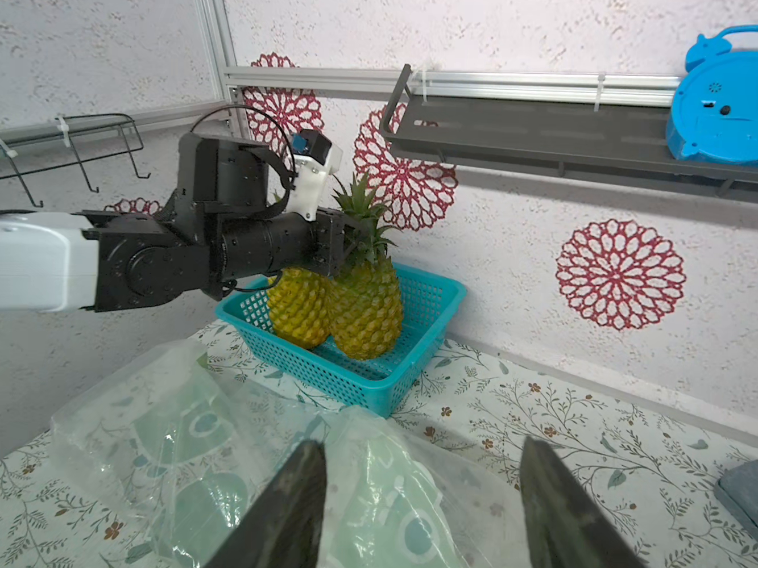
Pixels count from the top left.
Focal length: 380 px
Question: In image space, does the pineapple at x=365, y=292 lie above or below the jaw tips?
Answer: The pineapple at x=365, y=292 appears above the jaw tips in the image.

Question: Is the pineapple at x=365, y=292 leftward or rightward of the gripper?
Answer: It's left for the pineapple at x=365, y=292.

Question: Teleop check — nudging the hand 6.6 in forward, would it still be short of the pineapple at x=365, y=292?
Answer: yes

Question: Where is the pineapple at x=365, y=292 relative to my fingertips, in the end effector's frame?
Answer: The gripper should go 3.4 in to the left, 8.1 in down and 15.4 in forward.

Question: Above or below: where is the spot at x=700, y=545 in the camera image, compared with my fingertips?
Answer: In the camera image, the spot at x=700, y=545 is below the fingertips.

